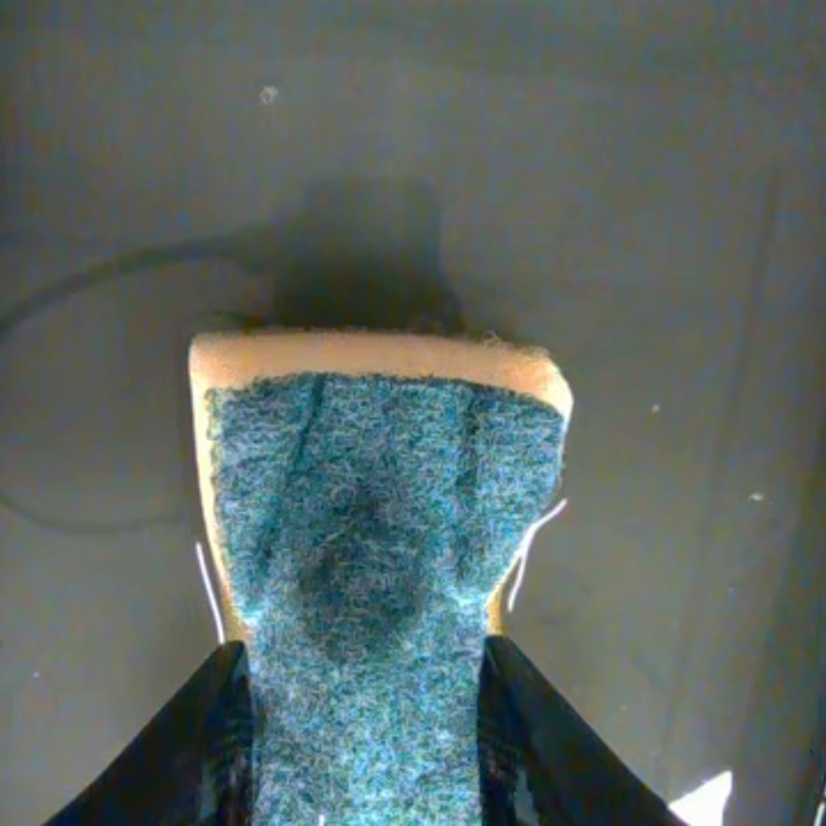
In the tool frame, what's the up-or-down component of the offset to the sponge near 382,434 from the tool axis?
2.6 centimeters up
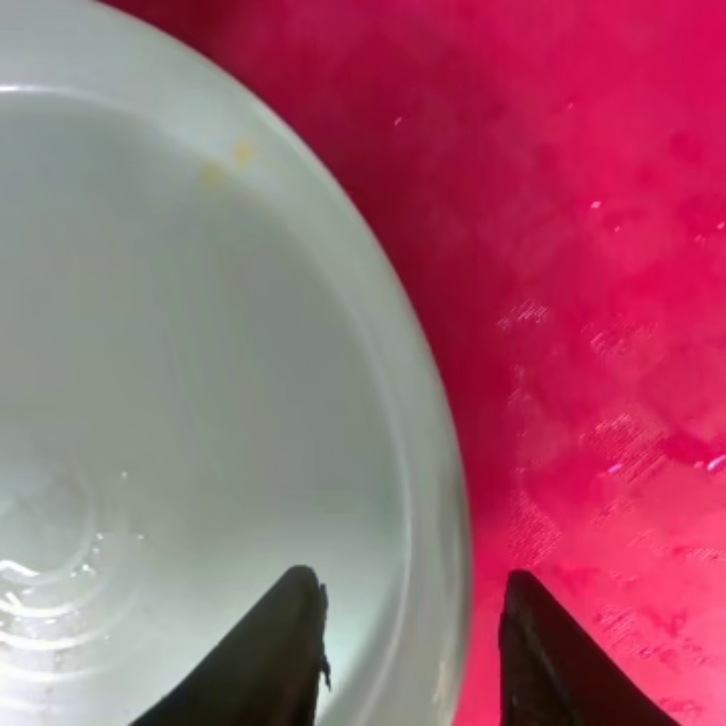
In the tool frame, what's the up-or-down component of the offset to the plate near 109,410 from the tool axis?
1.0 centimeters up
